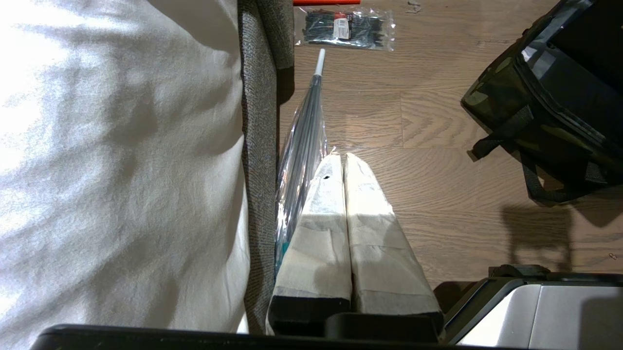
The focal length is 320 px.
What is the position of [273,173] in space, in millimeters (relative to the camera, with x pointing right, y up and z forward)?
(-60, 14, 521)

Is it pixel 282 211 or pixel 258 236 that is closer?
pixel 258 236

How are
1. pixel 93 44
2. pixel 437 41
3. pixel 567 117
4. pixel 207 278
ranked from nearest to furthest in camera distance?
pixel 93 44, pixel 207 278, pixel 567 117, pixel 437 41

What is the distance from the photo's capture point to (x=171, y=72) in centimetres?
19.5

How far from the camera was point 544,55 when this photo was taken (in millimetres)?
529

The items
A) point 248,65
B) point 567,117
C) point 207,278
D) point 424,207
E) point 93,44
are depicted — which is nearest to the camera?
point 93,44

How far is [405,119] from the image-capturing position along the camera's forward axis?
69.0cm

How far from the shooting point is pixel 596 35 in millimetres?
541

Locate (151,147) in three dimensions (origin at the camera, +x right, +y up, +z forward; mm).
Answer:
(-90, 20, 178)

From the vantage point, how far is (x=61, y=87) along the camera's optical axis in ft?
0.417

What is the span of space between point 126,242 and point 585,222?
803 millimetres

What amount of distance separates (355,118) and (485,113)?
0.268m

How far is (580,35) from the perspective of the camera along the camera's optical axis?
1.776 feet

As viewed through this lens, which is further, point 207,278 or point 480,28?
point 480,28

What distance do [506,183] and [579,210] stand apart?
15.0 cm

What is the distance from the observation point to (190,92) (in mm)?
216

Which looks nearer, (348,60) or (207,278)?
(207,278)

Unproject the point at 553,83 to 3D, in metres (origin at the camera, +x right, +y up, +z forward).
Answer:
(0.412, 0.168, 0.529)

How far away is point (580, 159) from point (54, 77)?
69.6cm

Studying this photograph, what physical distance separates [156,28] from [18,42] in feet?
0.243

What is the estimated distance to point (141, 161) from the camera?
6.66 inches

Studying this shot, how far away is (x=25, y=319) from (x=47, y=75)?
0.090 meters

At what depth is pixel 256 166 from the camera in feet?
1.281
